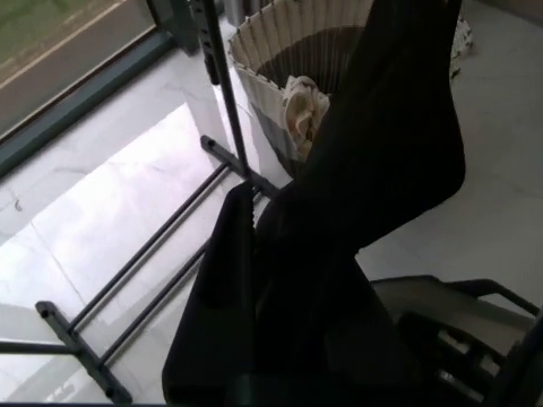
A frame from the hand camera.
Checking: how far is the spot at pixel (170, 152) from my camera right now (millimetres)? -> 1251
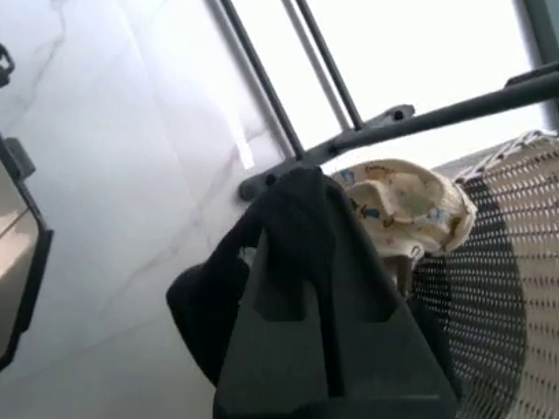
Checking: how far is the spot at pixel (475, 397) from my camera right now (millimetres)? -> 687
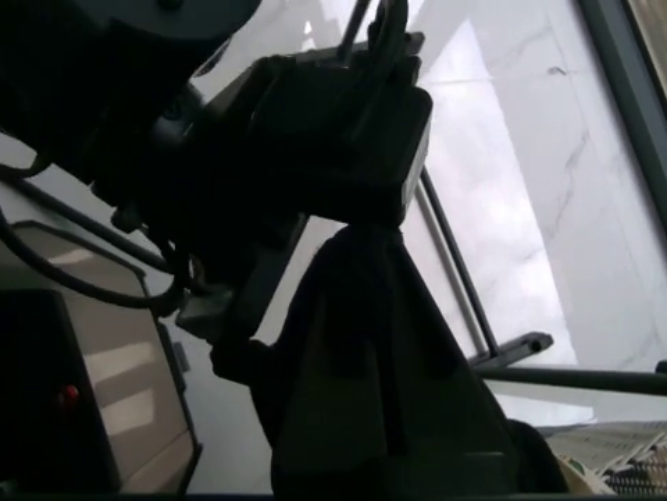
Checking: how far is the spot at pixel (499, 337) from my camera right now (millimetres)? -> 953
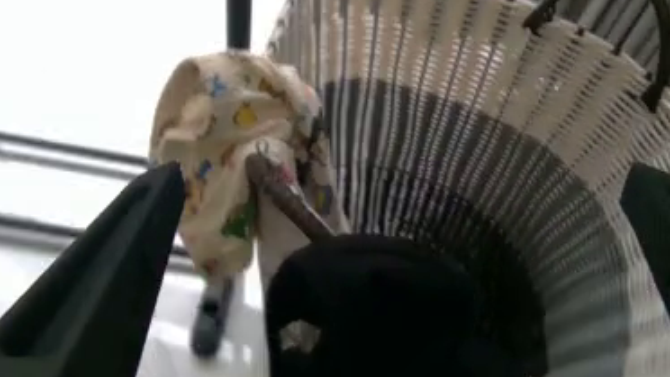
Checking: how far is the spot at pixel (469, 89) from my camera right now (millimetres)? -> 664
